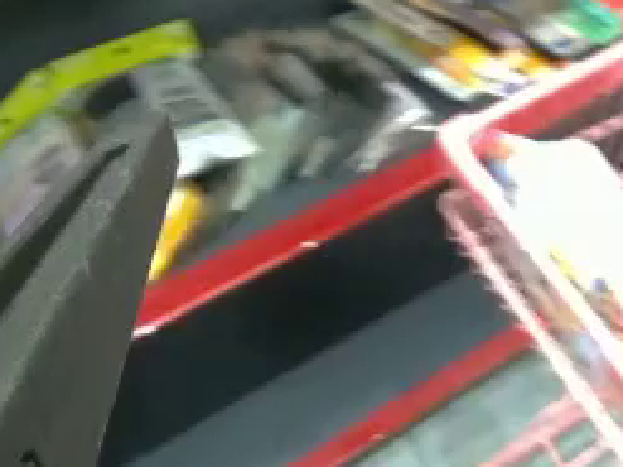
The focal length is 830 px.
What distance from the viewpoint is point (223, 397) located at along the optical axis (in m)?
1.192

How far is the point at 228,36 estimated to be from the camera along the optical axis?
3.459 feet

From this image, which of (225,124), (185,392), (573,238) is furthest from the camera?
(185,392)

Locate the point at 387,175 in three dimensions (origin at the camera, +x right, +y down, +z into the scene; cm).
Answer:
(8.4, -6.4, 93.5)

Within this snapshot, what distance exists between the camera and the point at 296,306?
114.4 centimetres

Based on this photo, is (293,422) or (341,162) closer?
(341,162)

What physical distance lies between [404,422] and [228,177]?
53.8cm

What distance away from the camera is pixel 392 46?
1026mm

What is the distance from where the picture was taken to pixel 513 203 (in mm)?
614

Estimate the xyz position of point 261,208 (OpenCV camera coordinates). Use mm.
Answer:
(-54, -27, 902)

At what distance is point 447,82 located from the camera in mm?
980

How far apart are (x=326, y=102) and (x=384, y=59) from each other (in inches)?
4.98

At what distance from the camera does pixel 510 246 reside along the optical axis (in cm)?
61.1

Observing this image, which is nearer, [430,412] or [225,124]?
[225,124]

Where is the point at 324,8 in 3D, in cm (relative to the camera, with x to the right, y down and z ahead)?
(1.5, -29.7, 109.4)

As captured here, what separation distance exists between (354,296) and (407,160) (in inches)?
12.28

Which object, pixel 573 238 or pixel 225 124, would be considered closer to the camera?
pixel 573 238

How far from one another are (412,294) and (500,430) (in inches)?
9.54

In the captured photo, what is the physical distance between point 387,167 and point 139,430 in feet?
1.635

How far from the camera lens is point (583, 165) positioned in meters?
0.624

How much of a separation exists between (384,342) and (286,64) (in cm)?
45.2

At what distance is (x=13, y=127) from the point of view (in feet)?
3.141

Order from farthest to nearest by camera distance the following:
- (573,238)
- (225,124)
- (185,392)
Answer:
(185,392), (225,124), (573,238)
